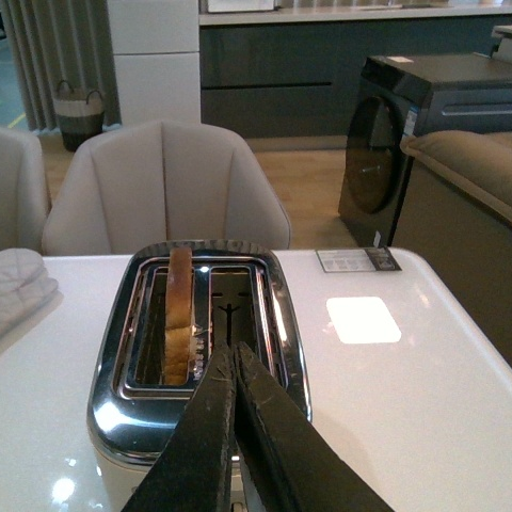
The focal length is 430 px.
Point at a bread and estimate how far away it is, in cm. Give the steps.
Position in the image: (177, 309)
Endpoints: (166, 315), (192, 316)
Size in the image = √((192 - 166)² + (316 - 315)²) = 26 px
True size ≈ 2.0 cm
Distance from the camera = focal length · true size / size in the image = 430 · 2.0 / 26 = 33.1 cm
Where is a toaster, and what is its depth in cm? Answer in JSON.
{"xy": [123, 410], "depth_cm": 27.5}
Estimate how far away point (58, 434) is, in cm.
47.3
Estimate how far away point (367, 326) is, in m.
0.612
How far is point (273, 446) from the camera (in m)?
0.068
